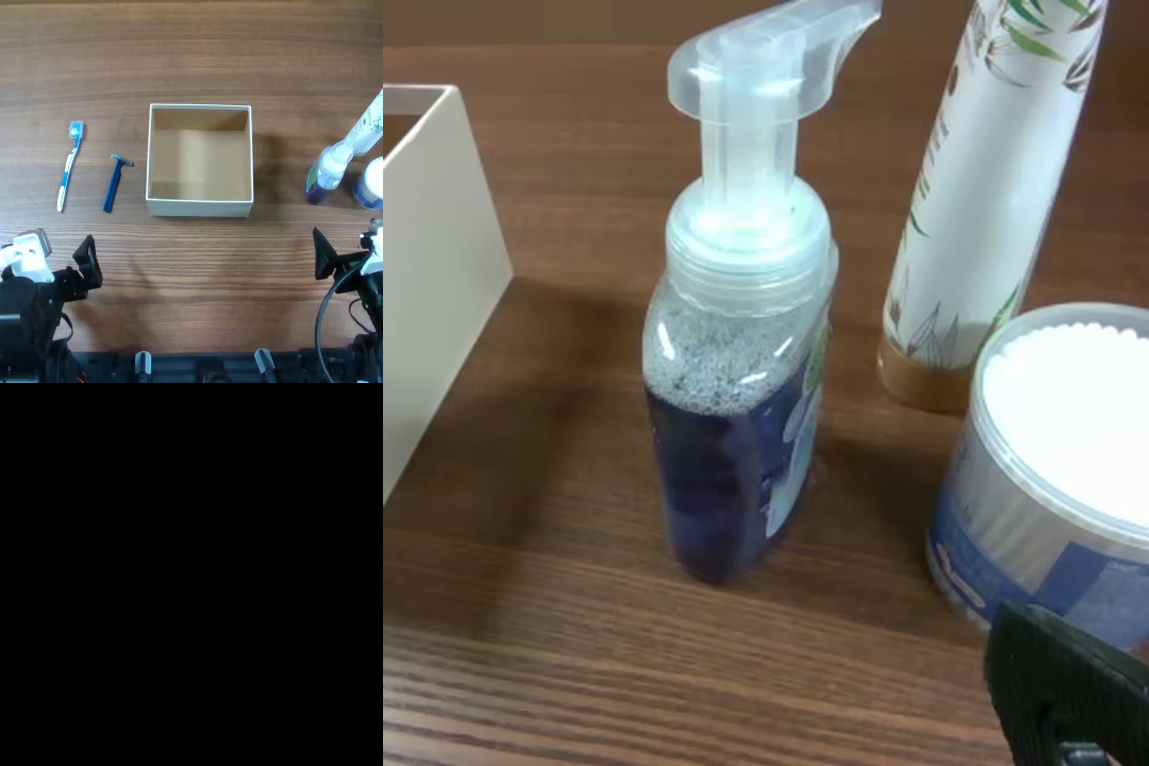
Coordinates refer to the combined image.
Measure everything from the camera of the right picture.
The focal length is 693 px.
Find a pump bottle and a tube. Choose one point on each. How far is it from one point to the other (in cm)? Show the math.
Pump bottle: at (743, 371), depth: about 16.9 cm
Tube: at (979, 194), depth: about 21.1 cm
Gap across the image: about 9.4 cm
Depth gap = 21.1 - 16.9 = 4.2 cm
Distance = sqrt(gap across the image^2 + depth gap^2) = sqrt(9.4^2 + 4.2^2) = 10.3 cm
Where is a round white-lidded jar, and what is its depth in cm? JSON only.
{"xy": [1129, 479], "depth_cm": 16.4}
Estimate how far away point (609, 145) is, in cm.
45.9
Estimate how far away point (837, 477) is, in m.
0.267
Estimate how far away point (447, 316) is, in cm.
30.5
